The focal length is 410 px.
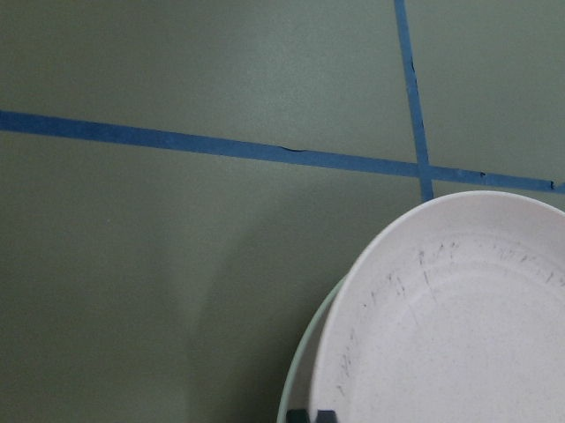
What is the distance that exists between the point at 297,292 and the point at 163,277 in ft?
0.23

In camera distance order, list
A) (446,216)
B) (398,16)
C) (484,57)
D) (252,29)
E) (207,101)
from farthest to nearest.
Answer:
(484,57), (398,16), (252,29), (207,101), (446,216)

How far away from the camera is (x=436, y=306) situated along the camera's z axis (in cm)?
21.8

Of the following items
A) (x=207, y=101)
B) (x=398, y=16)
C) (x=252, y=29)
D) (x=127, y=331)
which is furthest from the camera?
(x=398, y=16)

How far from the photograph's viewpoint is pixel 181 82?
22.5 centimetres

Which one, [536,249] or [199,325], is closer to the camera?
[199,325]

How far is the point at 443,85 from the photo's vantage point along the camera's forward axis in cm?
29.9

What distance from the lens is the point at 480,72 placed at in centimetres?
31.8

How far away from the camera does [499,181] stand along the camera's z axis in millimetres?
295

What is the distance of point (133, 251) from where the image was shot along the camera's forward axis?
0.20m

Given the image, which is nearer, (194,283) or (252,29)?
(194,283)

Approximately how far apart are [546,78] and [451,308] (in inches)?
9.70

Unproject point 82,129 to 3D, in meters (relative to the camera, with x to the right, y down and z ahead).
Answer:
(-0.098, -0.041, 0.200)

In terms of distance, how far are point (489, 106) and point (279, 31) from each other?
0.17 metres

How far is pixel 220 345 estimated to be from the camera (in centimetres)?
19.9

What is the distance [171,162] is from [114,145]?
0.03 metres

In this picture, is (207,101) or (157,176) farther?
(207,101)

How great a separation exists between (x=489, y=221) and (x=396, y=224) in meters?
0.07

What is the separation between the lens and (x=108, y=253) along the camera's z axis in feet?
0.63

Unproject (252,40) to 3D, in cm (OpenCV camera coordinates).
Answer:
(-1.8, -10.5, 24.9)

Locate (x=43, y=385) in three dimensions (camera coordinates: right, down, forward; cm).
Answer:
(-9.9, 7.1, 17.0)

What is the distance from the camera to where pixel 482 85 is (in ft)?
1.03
